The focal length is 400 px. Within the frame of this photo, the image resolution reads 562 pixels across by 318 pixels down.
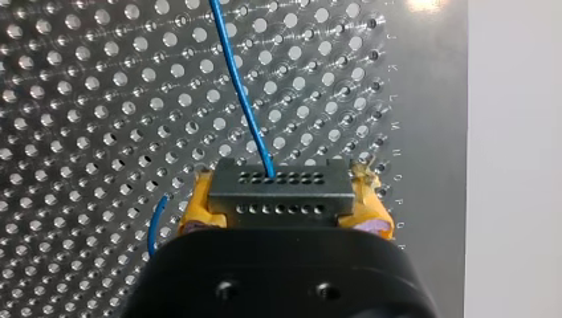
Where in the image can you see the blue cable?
[239,85]

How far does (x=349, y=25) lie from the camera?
25.6cm

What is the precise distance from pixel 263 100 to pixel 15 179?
198mm

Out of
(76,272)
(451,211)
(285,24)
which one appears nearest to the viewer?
(285,24)

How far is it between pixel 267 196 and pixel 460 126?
0.684 feet

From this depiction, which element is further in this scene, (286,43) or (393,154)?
(393,154)

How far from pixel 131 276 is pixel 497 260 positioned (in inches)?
12.02

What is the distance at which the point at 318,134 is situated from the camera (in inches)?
11.15

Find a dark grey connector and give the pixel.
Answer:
[279, 182]

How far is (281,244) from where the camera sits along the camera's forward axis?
8.3cm

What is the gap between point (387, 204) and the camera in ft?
0.99

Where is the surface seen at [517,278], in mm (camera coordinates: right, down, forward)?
(203, 99, 339)

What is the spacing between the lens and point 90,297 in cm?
33.8

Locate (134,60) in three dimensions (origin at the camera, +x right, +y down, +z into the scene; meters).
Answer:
(-0.097, -0.069, 0.266)

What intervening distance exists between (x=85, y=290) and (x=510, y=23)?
0.38m

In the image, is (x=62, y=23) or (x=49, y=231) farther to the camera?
(x=49, y=231)

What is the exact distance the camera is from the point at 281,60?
26.5 centimetres

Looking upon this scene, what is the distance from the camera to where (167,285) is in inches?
2.91

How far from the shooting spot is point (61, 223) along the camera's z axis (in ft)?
1.03
